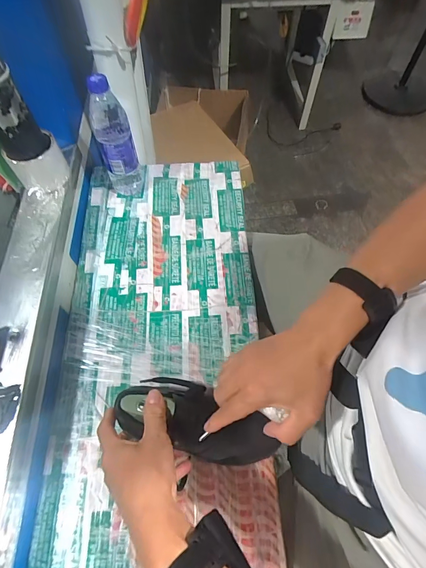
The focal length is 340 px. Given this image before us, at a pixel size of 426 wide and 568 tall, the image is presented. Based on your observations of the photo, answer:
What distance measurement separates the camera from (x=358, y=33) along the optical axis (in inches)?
55.98

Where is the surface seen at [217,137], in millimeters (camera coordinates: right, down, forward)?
(14, -450, 1030)

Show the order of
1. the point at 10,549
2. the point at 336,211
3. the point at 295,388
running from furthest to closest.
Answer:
the point at 336,211
the point at 10,549
the point at 295,388

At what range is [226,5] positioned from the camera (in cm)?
139.7

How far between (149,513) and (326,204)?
4.986 ft

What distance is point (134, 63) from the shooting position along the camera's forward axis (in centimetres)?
63.0

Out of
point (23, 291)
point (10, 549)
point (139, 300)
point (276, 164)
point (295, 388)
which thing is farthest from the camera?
point (276, 164)

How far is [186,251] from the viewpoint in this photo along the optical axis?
2.058ft

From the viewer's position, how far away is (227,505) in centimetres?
43.8

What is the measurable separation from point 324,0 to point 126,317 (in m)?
1.587

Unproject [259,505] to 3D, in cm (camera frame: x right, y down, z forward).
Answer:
(6.0, 28.9, 43.7)

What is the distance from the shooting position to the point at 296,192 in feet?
5.559

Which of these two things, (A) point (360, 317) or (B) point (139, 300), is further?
(B) point (139, 300)

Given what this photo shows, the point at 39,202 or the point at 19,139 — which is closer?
the point at 19,139

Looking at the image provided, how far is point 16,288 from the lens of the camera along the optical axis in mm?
500

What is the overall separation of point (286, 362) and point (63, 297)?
413mm

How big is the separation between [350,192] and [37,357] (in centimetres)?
152.9

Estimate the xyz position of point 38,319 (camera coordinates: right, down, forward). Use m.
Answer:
(-0.254, 0.052, 0.489)

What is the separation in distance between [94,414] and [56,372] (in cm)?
9.5

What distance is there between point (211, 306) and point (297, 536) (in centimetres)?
34.7

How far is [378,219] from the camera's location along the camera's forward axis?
154.1 cm

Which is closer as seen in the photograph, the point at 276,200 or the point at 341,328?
the point at 341,328

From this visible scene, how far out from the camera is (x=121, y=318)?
0.565 m
